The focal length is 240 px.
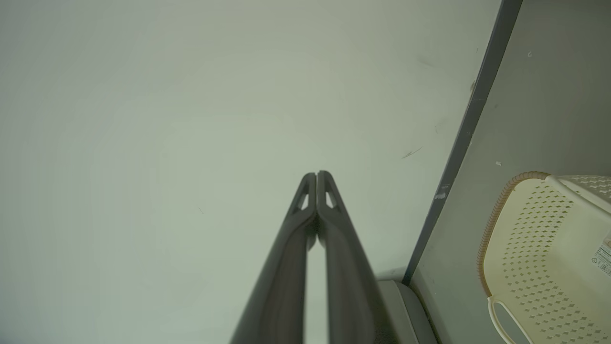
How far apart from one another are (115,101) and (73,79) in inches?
2.84

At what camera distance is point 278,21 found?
0.394 metres

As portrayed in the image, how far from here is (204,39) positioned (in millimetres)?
382

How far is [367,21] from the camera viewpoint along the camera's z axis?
41.8 cm

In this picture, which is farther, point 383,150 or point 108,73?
point 383,150

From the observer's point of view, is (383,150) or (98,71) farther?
(383,150)

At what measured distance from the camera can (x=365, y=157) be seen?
1.692 ft

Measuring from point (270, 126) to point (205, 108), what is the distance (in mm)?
122

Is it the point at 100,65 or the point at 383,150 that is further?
the point at 383,150

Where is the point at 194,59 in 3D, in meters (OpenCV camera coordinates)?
(-0.190, -0.186, 0.390)

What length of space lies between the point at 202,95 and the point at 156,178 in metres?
0.194

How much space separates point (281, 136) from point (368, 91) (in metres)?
0.192

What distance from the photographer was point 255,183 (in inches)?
19.52

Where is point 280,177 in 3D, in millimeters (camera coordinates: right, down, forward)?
(-54, 17, 496)

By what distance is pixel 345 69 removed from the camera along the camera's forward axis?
438 mm

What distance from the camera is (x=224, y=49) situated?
0.392m

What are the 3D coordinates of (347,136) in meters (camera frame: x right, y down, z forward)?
(0.087, -0.069, 0.488)

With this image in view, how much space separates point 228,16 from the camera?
379 millimetres

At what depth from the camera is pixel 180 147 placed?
439mm

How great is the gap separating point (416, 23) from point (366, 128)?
8.47 inches

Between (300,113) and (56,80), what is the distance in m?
0.419
